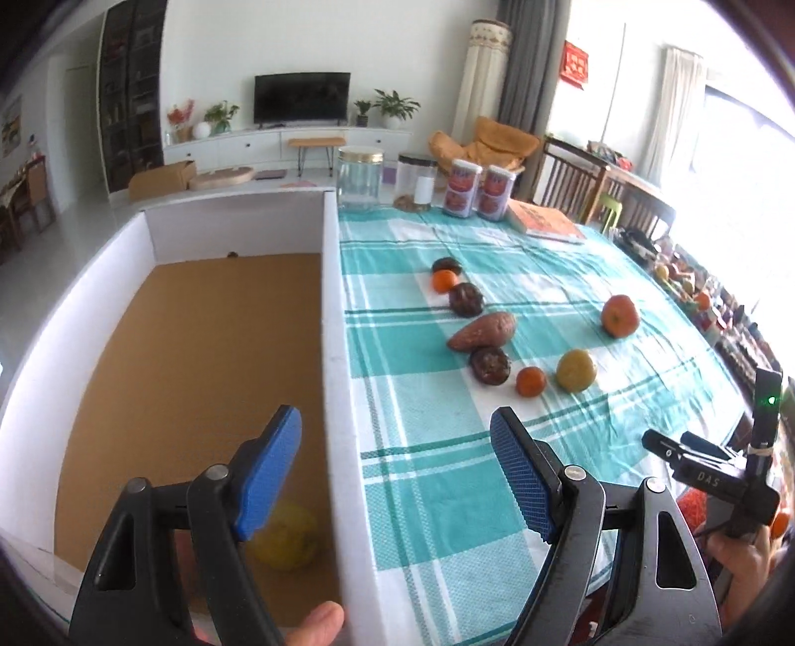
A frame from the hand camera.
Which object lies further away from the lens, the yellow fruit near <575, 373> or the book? The book.
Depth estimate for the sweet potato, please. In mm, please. Depth: 321 mm.
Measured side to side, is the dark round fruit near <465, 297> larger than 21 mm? Yes.
